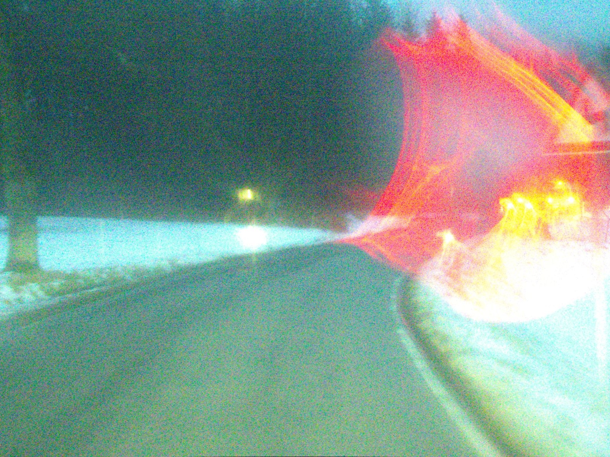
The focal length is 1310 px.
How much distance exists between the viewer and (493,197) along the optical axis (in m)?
10.1

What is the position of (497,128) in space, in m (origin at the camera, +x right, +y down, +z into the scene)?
(1.47, -0.76, 10.00)

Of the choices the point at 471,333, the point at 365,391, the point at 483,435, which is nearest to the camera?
the point at 483,435

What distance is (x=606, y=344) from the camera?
17.7 m

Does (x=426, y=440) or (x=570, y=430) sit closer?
(x=426, y=440)

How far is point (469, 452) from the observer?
27.8 feet

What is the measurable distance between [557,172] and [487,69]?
254 centimetres

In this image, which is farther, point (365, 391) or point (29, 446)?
point (365, 391)

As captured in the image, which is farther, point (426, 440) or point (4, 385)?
point (4, 385)

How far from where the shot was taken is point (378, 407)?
10315 millimetres

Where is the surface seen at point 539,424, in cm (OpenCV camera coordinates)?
(173, 144, 969)

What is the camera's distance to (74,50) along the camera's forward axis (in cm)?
3086

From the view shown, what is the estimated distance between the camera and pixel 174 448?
8.39 m

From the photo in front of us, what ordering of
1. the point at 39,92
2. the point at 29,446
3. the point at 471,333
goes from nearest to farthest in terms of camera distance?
the point at 29,446, the point at 471,333, the point at 39,92

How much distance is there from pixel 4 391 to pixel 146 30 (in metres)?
20.3

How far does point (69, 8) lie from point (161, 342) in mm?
16107

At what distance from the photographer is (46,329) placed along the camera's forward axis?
705 inches

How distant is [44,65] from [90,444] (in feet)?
75.7

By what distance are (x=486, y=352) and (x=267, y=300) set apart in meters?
7.11

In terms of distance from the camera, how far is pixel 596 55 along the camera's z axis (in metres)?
12.0

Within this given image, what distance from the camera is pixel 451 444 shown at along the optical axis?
952 cm

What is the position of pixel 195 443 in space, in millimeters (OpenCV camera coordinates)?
(-724, 1403, 8575)

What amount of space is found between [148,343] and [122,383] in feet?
11.9
